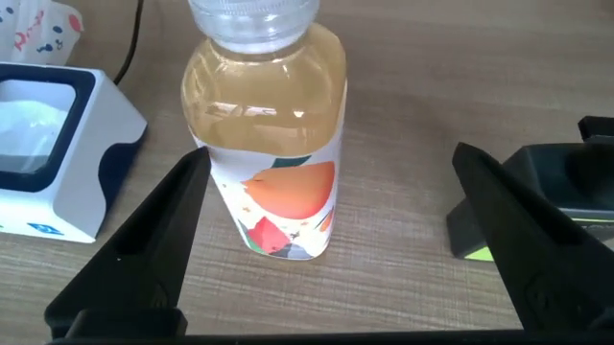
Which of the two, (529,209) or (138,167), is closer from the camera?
(529,209)

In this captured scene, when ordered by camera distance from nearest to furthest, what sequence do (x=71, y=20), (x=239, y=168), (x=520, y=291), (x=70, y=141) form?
(x=520, y=291) < (x=239, y=168) < (x=70, y=141) < (x=71, y=20)

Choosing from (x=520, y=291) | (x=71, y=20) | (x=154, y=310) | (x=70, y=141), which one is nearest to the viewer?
(x=154, y=310)

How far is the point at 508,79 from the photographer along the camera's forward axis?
0.280 m

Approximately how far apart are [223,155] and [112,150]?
0.157m

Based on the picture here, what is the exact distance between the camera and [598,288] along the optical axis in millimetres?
63

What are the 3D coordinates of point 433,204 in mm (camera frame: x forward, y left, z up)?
(227, -95, -25)

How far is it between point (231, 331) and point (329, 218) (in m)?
0.095

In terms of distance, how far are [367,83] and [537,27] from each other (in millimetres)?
195

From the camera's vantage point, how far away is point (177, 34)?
0.315 m

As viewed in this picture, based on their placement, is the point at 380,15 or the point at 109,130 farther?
the point at 380,15

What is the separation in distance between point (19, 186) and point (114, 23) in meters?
0.226

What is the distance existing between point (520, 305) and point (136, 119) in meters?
0.264

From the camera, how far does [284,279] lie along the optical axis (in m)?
0.204

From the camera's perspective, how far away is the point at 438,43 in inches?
11.78

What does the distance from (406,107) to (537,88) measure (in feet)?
0.407

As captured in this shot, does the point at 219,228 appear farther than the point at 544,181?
Yes

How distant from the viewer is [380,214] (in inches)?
8.83

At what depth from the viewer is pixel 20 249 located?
0.212 m

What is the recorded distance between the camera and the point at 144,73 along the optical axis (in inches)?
11.48

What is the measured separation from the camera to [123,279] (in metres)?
0.066

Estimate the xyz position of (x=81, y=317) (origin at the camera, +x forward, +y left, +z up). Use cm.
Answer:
(5.7, 4.2, -2.8)

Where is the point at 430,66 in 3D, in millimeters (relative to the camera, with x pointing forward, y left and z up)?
(287, -117, 97)
